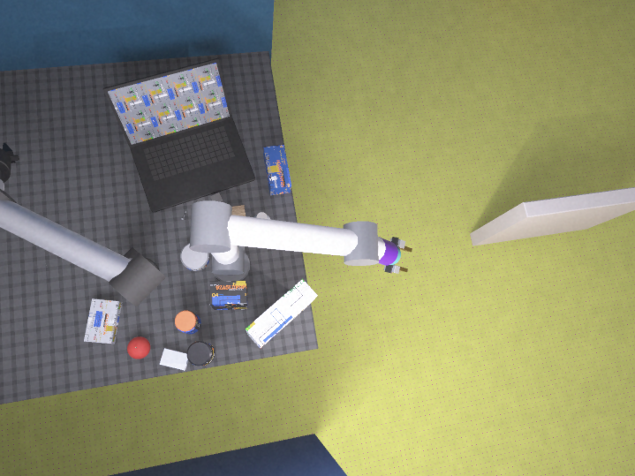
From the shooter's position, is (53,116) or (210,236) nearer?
(210,236)

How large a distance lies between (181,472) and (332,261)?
1.06 m

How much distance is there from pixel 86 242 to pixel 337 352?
4.443 feet

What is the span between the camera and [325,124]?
2436 mm

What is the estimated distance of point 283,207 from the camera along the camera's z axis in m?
1.57

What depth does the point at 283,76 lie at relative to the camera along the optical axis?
2473mm

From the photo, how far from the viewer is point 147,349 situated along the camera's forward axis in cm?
137.9

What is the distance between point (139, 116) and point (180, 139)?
143 millimetres

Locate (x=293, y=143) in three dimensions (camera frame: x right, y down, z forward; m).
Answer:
(-0.116, -0.460, 2.392)

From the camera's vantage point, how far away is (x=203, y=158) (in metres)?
1.57

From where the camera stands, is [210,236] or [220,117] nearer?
[210,236]

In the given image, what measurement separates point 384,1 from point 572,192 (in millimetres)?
1415

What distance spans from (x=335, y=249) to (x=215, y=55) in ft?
3.01

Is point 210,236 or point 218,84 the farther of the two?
point 218,84

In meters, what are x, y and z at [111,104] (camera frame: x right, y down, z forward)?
(-0.598, -0.387, 1.432)

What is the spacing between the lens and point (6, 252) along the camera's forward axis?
1.44 meters

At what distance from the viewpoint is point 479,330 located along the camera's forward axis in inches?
89.66

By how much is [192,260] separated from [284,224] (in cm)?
47.7

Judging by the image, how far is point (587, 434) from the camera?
2.22m

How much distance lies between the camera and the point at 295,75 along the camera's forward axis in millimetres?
2482

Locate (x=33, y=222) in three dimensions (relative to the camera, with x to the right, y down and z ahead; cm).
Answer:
(-61.8, -3.3, 107.0)
